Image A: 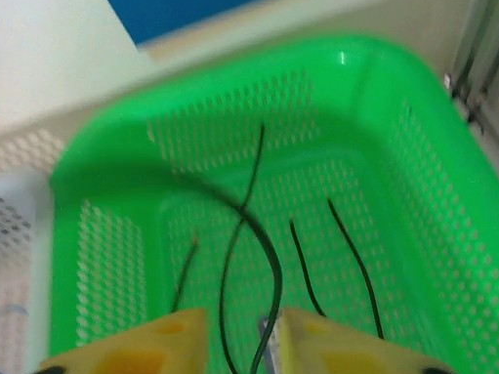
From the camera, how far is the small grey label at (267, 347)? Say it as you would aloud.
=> Eleven inches
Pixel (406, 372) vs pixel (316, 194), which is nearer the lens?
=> Pixel (406, 372)
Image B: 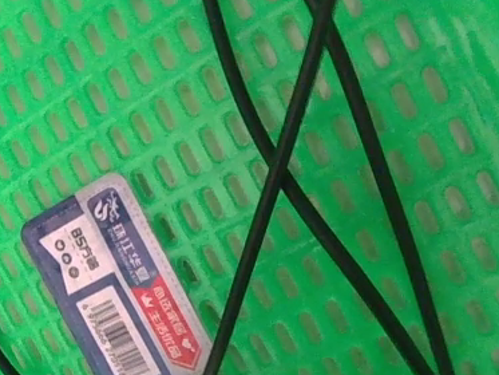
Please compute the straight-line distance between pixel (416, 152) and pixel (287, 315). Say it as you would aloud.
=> Two inches
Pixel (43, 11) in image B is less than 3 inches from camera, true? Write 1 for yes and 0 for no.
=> 0
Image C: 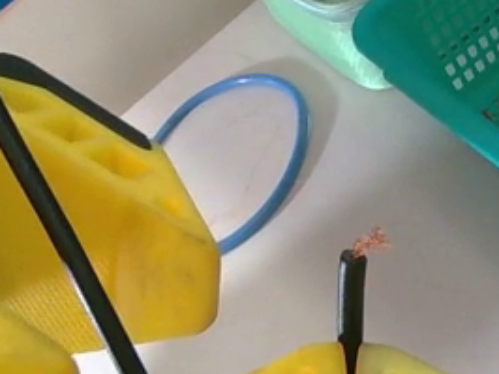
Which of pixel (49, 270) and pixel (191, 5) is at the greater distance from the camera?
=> Pixel (191, 5)
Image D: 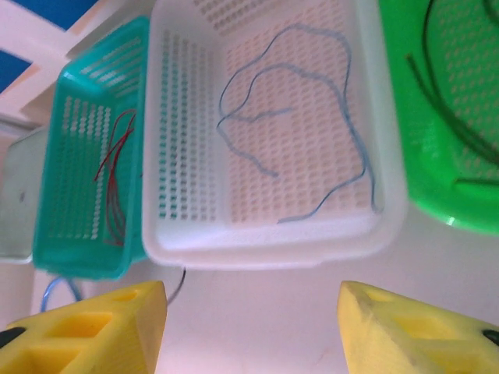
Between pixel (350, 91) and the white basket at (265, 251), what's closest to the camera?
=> The white basket at (265, 251)
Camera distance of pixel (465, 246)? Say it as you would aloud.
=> Ten inches
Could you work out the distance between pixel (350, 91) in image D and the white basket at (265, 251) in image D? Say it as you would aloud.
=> Eight inches
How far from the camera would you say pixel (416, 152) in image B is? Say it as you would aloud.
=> Four inches
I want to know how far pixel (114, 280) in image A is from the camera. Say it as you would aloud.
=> Eleven inches
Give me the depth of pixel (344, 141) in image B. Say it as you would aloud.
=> Four inches
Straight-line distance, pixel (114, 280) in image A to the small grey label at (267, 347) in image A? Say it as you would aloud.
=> Five inches
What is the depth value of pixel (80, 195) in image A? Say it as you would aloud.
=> Eleven inches
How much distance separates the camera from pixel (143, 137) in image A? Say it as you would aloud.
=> Twelve inches
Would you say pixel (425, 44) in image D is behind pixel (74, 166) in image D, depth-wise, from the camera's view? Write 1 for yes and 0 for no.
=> 0
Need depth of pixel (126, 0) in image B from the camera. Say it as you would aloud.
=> Five inches
